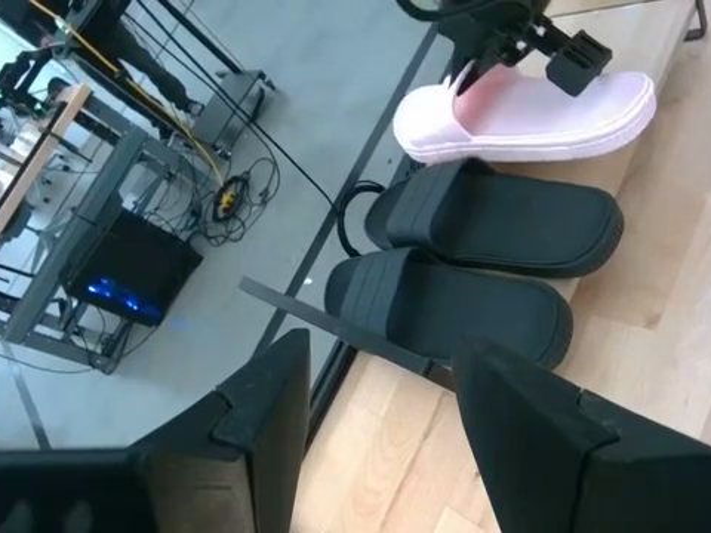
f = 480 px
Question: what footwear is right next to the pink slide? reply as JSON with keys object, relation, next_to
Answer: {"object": "black slide", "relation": "next to", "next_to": "pink slide"}

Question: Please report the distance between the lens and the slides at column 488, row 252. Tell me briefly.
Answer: Around 40.0 cm.

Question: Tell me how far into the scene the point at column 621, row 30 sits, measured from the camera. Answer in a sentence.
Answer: It's about 43.6 cm away.

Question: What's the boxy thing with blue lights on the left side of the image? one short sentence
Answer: It looks like a black computer tower with blue lights.

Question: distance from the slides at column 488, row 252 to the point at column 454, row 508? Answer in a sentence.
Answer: It's about 21.4 cm.

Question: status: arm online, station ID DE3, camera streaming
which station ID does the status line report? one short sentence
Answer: The station ID is DE3.

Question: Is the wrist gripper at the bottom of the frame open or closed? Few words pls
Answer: Open, jaws apart

